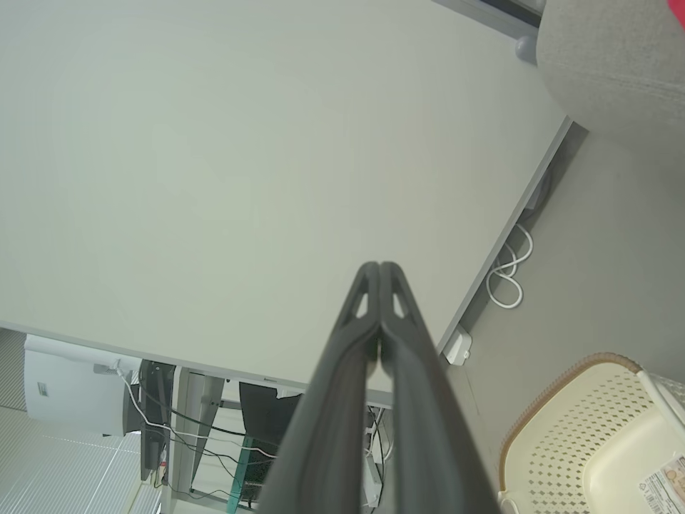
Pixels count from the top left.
Quick one: the spot at (664, 465) or the spot at (656, 343), which is farther out from the camera?
A) the spot at (656, 343)
B) the spot at (664, 465)
A
Which one is more distant from the lens: the spot at (633, 318) or the spot at (191, 396)?
A) the spot at (633, 318)
B) the spot at (191, 396)
B
Kindly provide the distance between the spot at (94, 310) and the spot at (267, 157).
A) 0.953 meters
B) 0.579 meters
B
What's the distance to the spot at (267, 157) from the camera position?
A) 0.372 meters
B) 0.704 meters
B
depth from camera for the spot at (504, 469)
A) 0.486 meters
B) 0.879 meters
A
Tell me how far into the scene the spot at (94, 310) sits, measured from the camera.
A) 0.884 meters
B) 1.848 meters
C) 3.863 meters
A
If you stretched a string from the spot at (191, 396) straight to the spot at (504, 469), how long would it be?
A) 2.098 meters
B) 0.971 meters
B
